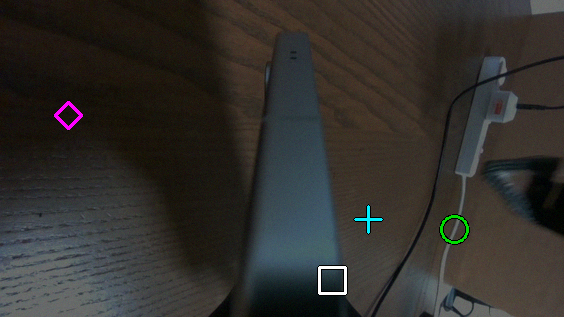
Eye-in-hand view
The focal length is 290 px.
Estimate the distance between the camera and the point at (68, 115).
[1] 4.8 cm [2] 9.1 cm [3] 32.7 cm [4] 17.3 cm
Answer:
[2]
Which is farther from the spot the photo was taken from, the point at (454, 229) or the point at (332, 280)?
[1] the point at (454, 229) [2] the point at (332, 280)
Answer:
[1]
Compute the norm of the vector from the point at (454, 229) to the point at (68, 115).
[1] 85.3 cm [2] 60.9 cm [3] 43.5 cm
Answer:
[2]
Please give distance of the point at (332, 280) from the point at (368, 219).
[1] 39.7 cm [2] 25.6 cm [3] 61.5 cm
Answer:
[2]
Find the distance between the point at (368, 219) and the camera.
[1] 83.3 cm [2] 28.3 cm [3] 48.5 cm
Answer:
[2]
